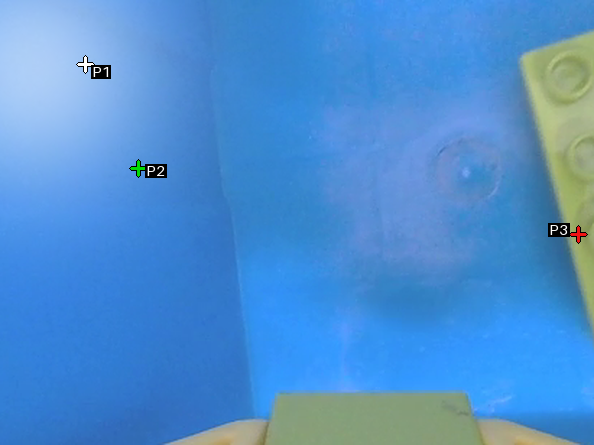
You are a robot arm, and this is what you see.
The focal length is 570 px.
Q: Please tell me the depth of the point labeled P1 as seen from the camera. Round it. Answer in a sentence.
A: The distance between the lens and the point labeled P1 is 0.11 m.
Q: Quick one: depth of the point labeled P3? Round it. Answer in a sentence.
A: The image puts the point labeled P3 at a depth of 0.11 m.
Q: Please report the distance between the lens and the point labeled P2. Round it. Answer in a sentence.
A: From the viewpoint of this photo, the point labeled P2 is 0.12 m away.
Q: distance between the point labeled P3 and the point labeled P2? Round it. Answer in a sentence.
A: The distance from the point labeled P3 to the point labeled P2 is 0.09 m.
